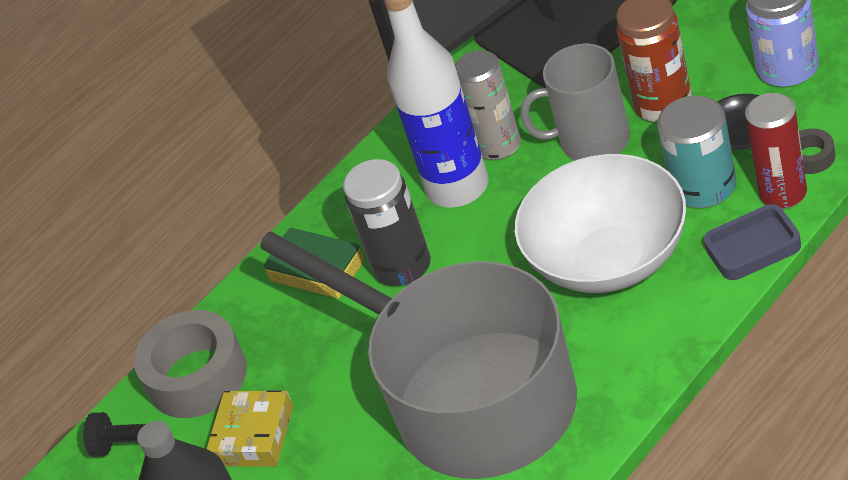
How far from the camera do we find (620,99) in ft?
7.752

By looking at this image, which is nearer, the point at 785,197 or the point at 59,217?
the point at 785,197

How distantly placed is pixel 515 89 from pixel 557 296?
0.346 metres

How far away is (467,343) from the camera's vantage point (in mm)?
2248

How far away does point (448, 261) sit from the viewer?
7.688 ft

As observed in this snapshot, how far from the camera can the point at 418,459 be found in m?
2.157

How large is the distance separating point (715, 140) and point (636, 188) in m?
0.118

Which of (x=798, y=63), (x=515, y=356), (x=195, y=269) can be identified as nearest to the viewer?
(x=515, y=356)

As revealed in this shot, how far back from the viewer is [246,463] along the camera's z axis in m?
2.203

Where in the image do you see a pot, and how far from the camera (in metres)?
(463, 361), 2.232 metres

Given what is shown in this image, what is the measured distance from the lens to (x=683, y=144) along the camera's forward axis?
2.233 m

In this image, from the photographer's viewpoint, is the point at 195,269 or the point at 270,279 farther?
the point at 195,269

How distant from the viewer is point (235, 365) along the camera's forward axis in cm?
227.1

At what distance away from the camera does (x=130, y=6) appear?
4.271 meters

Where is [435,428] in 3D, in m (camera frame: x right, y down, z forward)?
(0.012, 0.189, 2.072)

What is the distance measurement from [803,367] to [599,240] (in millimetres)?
1033

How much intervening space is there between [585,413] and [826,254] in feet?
4.382

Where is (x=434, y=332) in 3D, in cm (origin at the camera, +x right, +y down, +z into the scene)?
(1.1, 10.0, 222.9)

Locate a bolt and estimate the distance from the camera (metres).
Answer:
[106,434], 2.244 metres
